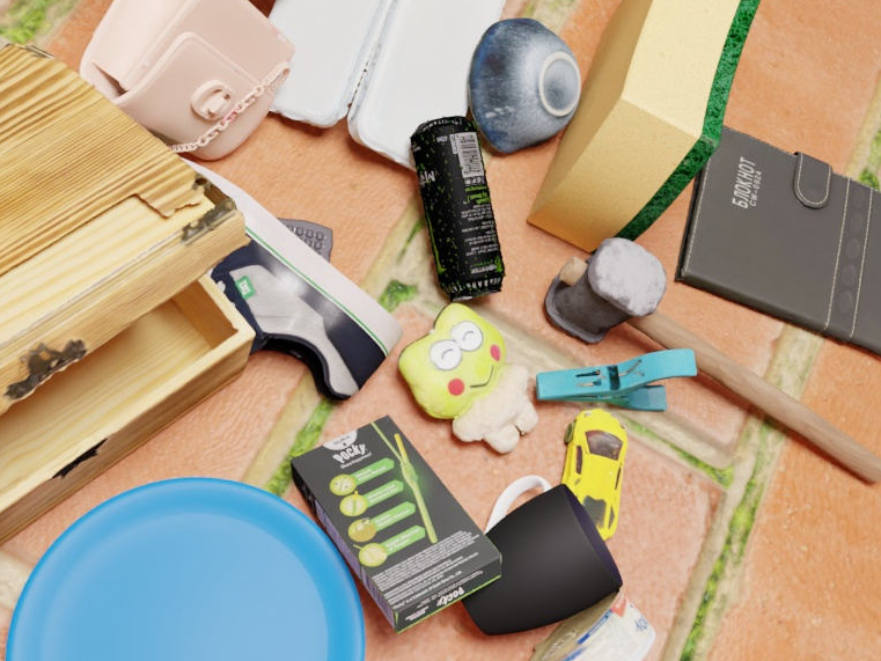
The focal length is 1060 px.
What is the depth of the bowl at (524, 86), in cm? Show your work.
Edges: (517, 18), (517, 151)
Real size ≈ 10.9 cm
Size in pixels = 151 - 18 = 133 px
Depth = focal length × real size / size in pixels = 1060 × 10.9 / 133 = 86.9 cm
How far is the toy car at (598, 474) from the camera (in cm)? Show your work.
Edges: (617, 419), (603, 538)
Real size ≈ 9.3 cm
Size in pixels = √((617 - 603)² + (538 - 419)²) = 120 px
Depth = focal length × real size / size in pixels = 1060 × 9.3 / 120 = 82.2 cm
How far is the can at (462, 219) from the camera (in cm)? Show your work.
Edges: (439, 119), (475, 298)
Real size ≈ 14.1 cm
Size in pixels = √((475 - 439)² + (298 - 119)²) = 183 px
Depth = focal length × real size / size in pixels = 1060 × 14.1 / 183 = 81.7 cm
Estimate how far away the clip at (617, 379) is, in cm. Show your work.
Edges: (538, 399), (697, 369)
Real size ≈ 12.7 cm
Size in pixels = √((697 - 538)² + (399 - 369)²) = 162 px
Depth = focal length × real size / size in pixels = 1060 × 12.7 / 162 = 83.1 cm
